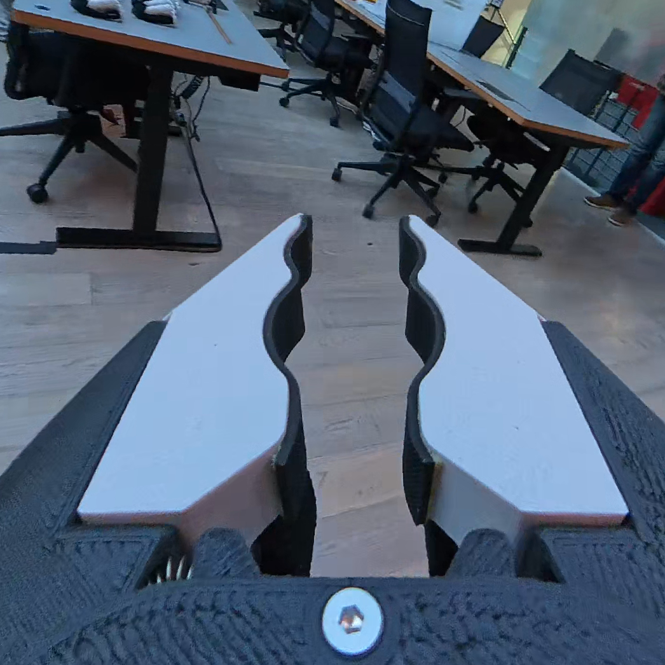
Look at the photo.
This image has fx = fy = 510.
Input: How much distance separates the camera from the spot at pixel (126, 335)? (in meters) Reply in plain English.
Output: 1.61 m, roughly.
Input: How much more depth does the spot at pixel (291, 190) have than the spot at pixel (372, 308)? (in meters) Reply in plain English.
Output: 0.54 m more distance.
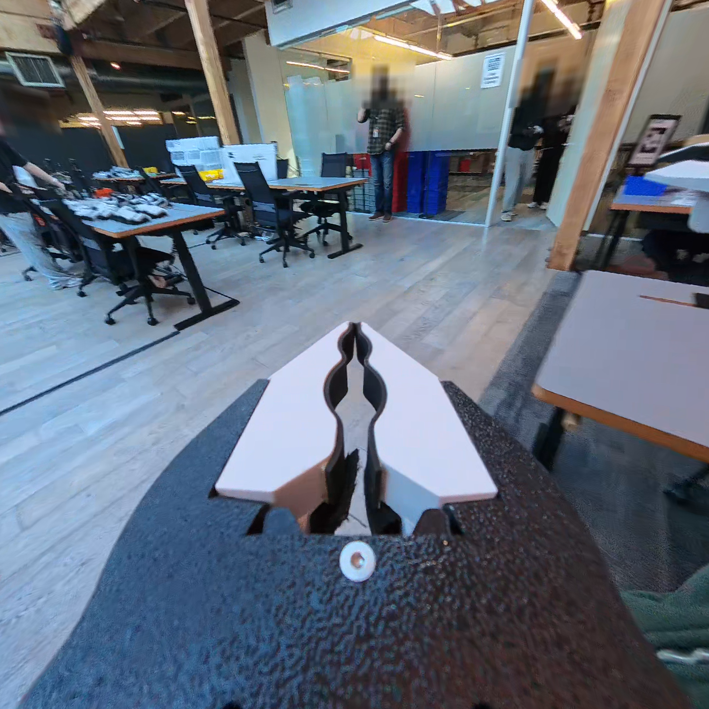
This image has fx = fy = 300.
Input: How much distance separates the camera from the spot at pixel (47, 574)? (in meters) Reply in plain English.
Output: 1.03 m, roughly.
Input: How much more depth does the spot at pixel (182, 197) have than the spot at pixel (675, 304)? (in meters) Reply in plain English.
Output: 3.94 m more distance.
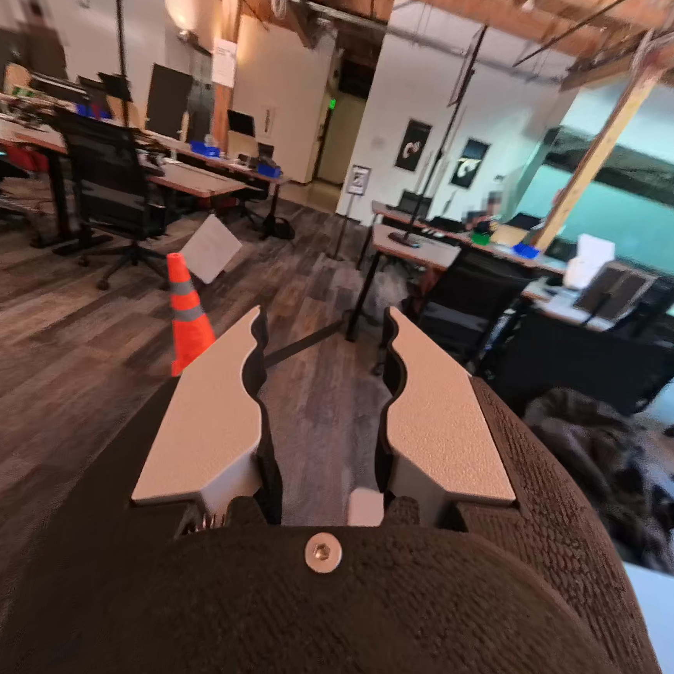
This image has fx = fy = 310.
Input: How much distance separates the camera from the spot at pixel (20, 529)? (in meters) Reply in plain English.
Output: 0.94 m, roughly.
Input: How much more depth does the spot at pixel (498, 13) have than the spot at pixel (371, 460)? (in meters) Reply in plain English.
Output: 2.86 m more distance.
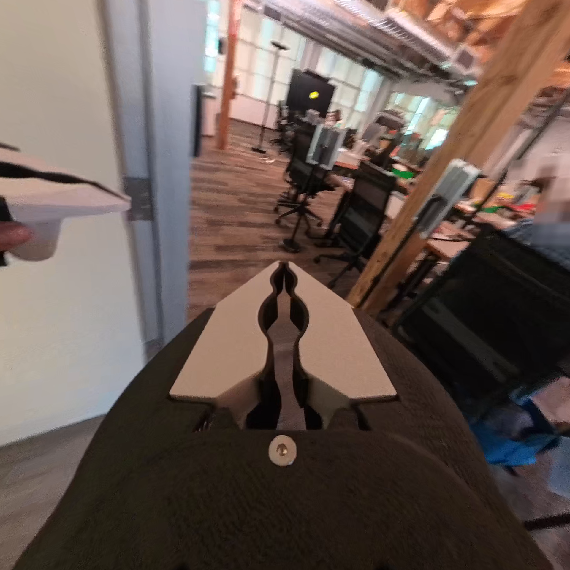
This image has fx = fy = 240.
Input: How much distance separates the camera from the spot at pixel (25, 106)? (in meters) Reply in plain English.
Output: 0.40 m, roughly.
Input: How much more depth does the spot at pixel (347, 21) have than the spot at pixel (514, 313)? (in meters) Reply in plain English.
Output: 3.71 m more distance.
